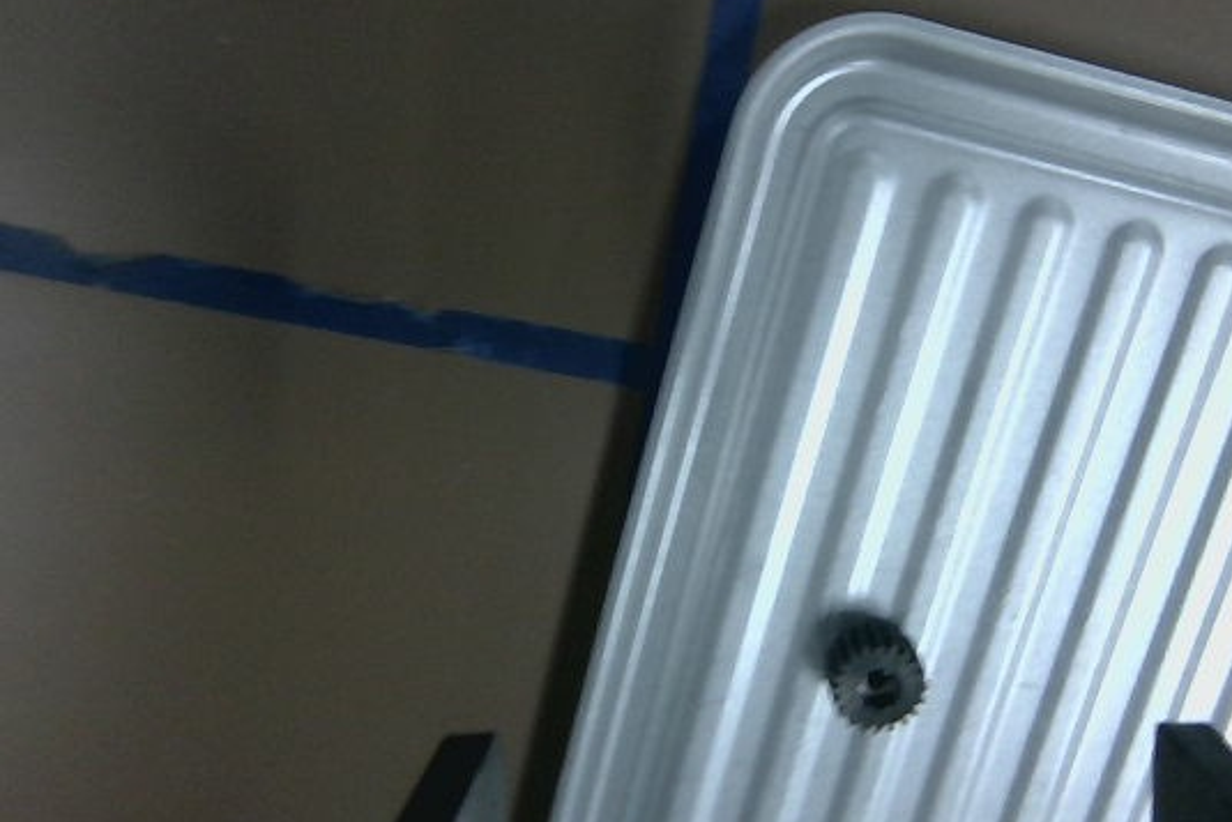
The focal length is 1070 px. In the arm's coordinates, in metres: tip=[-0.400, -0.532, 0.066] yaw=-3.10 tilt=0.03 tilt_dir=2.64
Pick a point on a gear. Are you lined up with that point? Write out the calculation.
Gear: pixel (871, 666)
Spot straight below the gripper: (784, 578)
Error right in the picture ≈ 0.017 m
Error up in the picture ≈ -0.018 m
Picture right, in the arm's axes = (cos(yaw), sin(yaw)) = (cos(-3.10), sin(-3.10)) = (-0.999, -0.042)
Picture up, in the arm's axes = (-sin(yaw), cos(yaw)) = (0.042, -0.999)
Move = error right × picture right + error up × picture up = 0.017 × (-0.999, -0.042) + (-0.018) × (0.042, -0.999) = (-0.018, 0.017) m
Target = tip + move = (-0.400, -0.532) + (-0.018, 0.017) = (-0.418, -0.515) m
Distance to move = √((-0.018)² + 0.017²) = 0.025 m
Lined up (within 0.02 m)? 0.025 ≥ 0.02, so no
